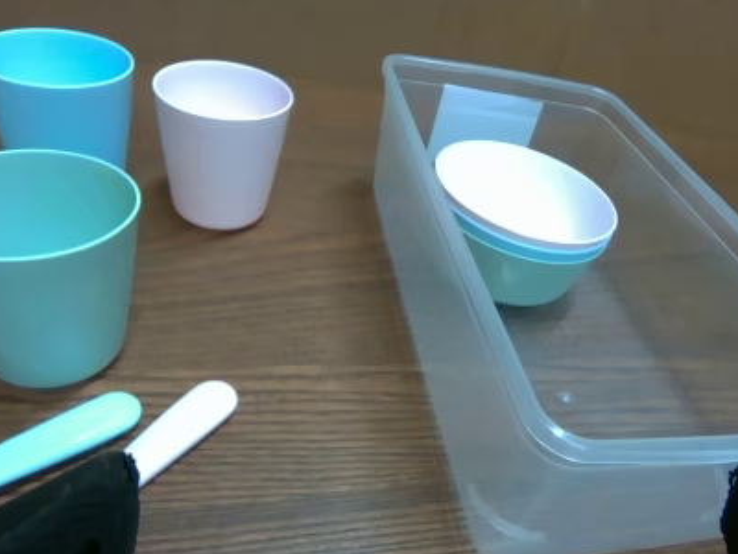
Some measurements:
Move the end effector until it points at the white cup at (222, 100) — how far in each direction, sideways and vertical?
Left 5.2 inches, then up 0.2 inches

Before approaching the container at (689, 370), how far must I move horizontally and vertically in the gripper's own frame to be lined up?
Right 6.1 inches, then down 5.6 inches

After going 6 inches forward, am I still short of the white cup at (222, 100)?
Yes

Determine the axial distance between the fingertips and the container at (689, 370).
9.0 inches

